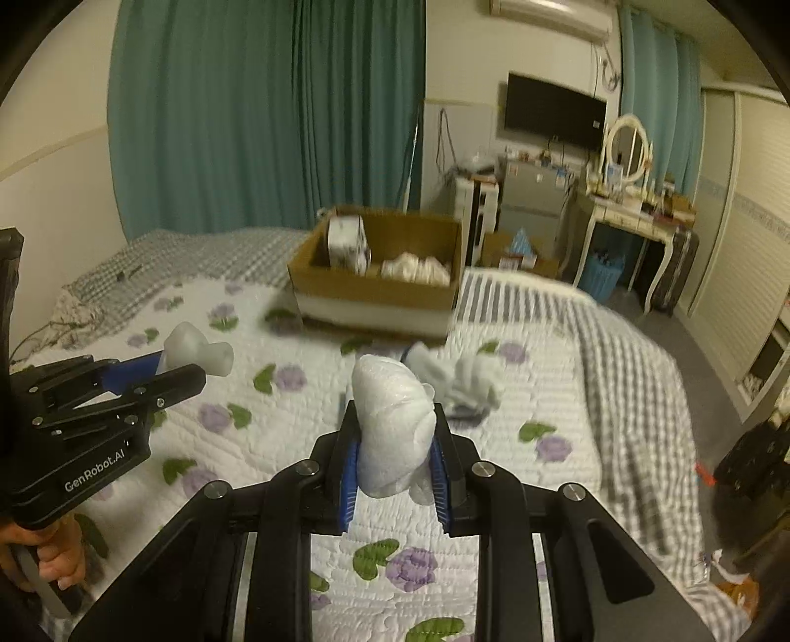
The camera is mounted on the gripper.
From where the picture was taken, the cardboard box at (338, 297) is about 39 centimeters away.
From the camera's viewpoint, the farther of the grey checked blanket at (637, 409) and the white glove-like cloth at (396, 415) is the grey checked blanket.
